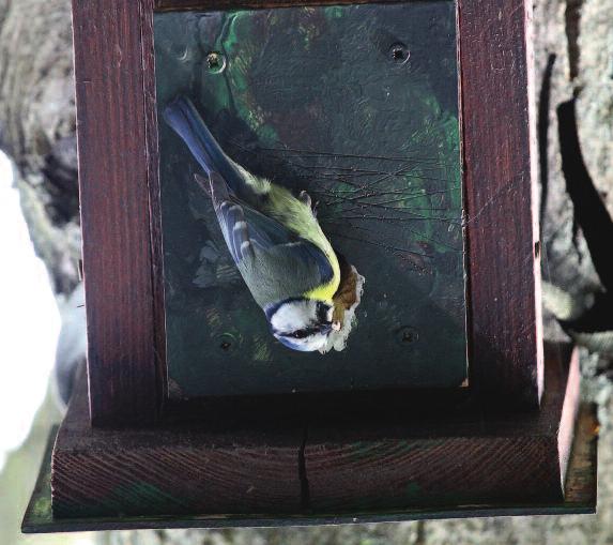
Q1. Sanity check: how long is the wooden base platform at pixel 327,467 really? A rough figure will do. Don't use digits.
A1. two hundred twenty-two millimetres

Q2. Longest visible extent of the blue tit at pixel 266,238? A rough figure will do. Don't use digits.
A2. one hundred twelve millimetres

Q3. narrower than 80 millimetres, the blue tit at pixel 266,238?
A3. yes

